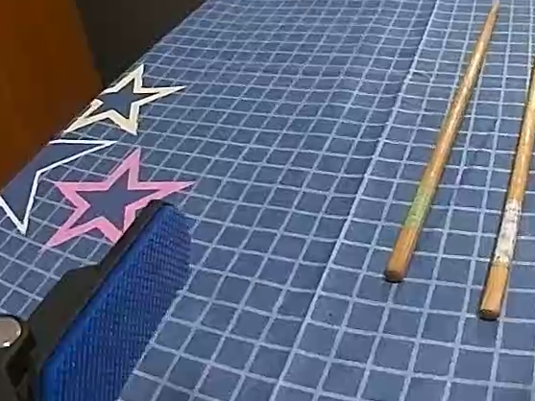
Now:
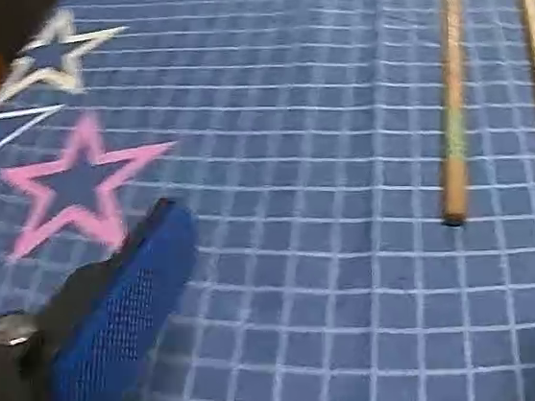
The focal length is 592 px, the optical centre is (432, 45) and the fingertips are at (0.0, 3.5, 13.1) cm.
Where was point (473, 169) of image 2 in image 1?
[427, 239]
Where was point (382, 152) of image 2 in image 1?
[356, 213]
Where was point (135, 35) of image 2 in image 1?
[191, 94]
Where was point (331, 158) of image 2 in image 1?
[313, 213]
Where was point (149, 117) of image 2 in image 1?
[180, 160]
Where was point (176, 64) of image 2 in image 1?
[215, 122]
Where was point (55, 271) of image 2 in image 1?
[72, 261]
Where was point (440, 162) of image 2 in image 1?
[399, 228]
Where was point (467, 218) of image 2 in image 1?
[405, 277]
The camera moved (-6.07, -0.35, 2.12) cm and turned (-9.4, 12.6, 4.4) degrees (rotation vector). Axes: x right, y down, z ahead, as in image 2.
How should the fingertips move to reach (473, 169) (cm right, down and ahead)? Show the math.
Match in image 1: (427, 239)
Lens distortion: small
Without the rotation = (427, 239) rotated by (9.4, -12.6, -4.4) degrees = (308, 144)
Disparity in x = 308 - 473 = -165 px
Pixels from centre = 308 - 432 = -124 px
Depth = (focal length * move right - pixels from centre * move ahead) / disparity = (592 * (-6.07) - (-124) * 2.12) / (-165) = (-3593.44 - (-262.88)) / (-165) = -3330.56 / (-165) = 20.2 cm
Right of the camera = (x - centre x) * depth / focal length = (473 - 432) * 20.2 / 592 = 1.4 cm
Down from the camera = (y - centre y) * depth / focal length = (169 - 45) * 20.2 / 592 = 4.2 cm
From the fingertips = (right, down, depth) - fingertips = (1.4, 4.2, 20.2) - (0.0, 3.5, 13.1) = (1.4, 0.7, 7.1) cm
Would closing now pinch that exact spot? no
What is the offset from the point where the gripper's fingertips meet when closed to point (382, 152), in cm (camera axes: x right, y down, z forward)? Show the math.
Match in image 1: (356, 213)
Lens distortion: small
Without the rotation = (356, 213) rotated by (9.4, -12.6, -4.4) degrees = (232, 128)
Disparity in x = 232 - 382 = -150 px
Pixels from centre = 232 - 432 = -200 px
Depth = (focal length * move right - pixels from centre * move ahead) / disparity = (592 * (-6.07) - (-200) * 2.12) / (-150) = (-3593.44 - (-424)) / (-150) = -3169.44 / (-150) = 21.1 cm
Right of the camera = (x - centre x) * depth / focal length = (382 - 432) * 21.1 / 592 = -1.8 cm
Down from the camera = (y - centre y) * depth / focal length = (152 - 45) * 21.1 / 592 = 3.8 cm
From the fingertips = (right, down, depth) - fingertips = (-1.8, 3.8, 21.1) - (0.0, 3.5, 13.1) = (-1.8, 0.3, 8.0) cm
Would closing now pinch that exact spot? no
